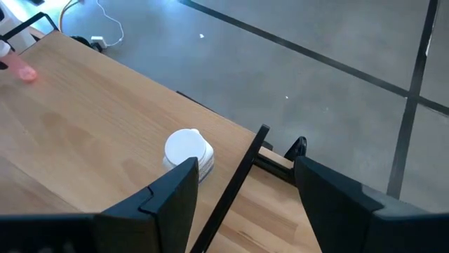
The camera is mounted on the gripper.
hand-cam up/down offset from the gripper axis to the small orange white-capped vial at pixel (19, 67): 0.02 metres up
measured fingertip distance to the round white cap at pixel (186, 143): 0.12 metres
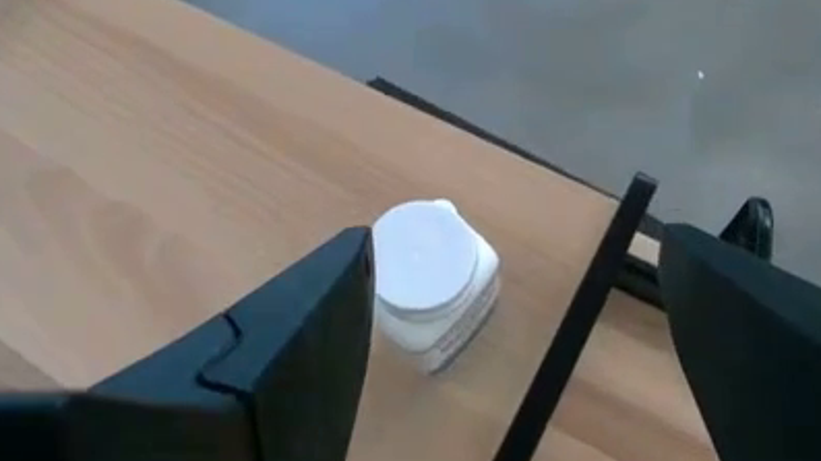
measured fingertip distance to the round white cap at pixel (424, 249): 0.12 metres
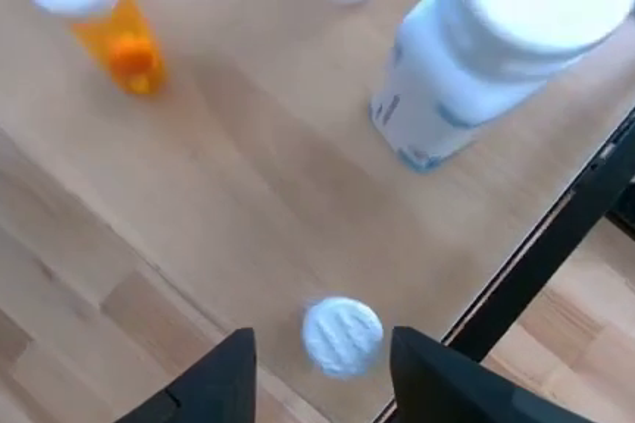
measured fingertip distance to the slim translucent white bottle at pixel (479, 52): 0.08 metres
